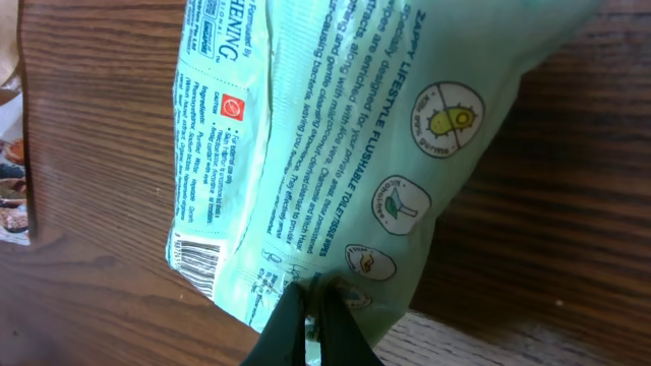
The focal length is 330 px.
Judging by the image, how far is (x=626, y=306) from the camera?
0.233 feet

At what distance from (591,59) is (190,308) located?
163 millimetres

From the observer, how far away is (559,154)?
7.0cm

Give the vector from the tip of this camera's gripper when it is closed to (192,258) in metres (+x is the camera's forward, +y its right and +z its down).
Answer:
(0.009, -0.041, -0.011)

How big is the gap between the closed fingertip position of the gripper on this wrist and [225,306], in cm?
3.2

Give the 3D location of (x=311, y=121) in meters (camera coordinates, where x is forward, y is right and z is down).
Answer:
(0.068, -0.002, -0.012)

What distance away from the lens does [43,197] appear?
19.4 cm

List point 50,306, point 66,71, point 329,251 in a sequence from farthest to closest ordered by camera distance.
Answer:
point 50,306
point 66,71
point 329,251

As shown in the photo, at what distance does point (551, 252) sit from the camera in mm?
75

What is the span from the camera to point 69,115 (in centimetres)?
15.9

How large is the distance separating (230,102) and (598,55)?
0.076 metres

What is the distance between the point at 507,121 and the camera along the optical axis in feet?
0.241

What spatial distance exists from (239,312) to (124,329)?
0.129 m

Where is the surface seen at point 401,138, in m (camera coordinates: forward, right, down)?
(0.062, 0.015, -0.008)

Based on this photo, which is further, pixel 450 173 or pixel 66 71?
pixel 66 71

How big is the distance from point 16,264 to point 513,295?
32.0 centimetres

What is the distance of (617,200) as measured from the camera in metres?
0.068

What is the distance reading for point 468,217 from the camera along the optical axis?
83 mm

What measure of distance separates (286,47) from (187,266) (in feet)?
0.255

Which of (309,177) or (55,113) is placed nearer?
(309,177)

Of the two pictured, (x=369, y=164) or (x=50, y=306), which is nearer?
(x=369, y=164)

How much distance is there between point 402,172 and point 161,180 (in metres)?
0.110

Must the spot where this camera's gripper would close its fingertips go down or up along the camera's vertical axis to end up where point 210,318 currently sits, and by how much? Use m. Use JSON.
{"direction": "down", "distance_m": 0.025}

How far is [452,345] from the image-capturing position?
0.092m

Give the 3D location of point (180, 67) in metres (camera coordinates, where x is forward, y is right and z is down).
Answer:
(0.078, -0.034, -0.027)

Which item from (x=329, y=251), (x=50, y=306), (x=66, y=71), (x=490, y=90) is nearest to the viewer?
(x=490, y=90)

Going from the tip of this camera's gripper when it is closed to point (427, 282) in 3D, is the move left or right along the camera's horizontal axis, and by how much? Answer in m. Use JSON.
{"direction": "right", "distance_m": 0.029}
